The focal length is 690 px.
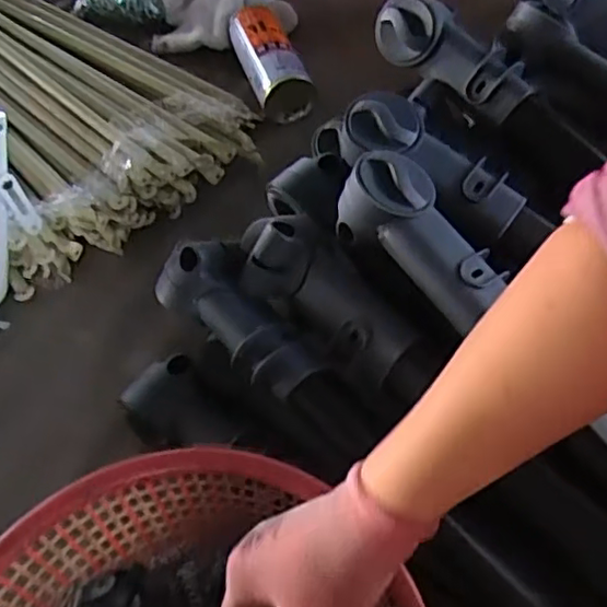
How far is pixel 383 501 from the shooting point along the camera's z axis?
34.2 centimetres

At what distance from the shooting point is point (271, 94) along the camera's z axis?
77.3 cm

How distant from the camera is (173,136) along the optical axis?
2.405 ft

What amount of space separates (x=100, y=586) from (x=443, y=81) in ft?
1.626

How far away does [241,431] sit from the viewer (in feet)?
1.756

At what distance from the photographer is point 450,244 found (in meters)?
0.498

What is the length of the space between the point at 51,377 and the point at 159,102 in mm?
310

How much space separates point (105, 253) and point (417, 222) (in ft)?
1.186

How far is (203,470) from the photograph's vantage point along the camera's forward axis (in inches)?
19.00

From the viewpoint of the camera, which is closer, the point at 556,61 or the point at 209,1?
the point at 556,61

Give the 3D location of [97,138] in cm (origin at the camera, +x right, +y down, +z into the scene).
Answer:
(-21.6, -17.5, 73.2)

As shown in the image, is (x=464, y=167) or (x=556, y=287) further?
(x=464, y=167)

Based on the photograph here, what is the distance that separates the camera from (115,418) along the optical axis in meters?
0.637

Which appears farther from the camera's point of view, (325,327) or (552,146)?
(552,146)

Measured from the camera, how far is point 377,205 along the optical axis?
0.497m

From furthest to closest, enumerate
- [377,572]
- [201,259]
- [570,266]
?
[201,259] > [377,572] > [570,266]

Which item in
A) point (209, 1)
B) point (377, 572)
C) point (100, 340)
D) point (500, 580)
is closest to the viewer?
point (377, 572)

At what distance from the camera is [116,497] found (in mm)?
484

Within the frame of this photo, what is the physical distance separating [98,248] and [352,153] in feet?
0.987

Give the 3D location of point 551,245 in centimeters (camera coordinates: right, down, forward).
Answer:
(12.3, -2.9, 32.9)

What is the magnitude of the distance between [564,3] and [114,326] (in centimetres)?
54.8

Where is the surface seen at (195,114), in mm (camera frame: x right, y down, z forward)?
(-118, -207, 747)

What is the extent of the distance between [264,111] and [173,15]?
0.237m
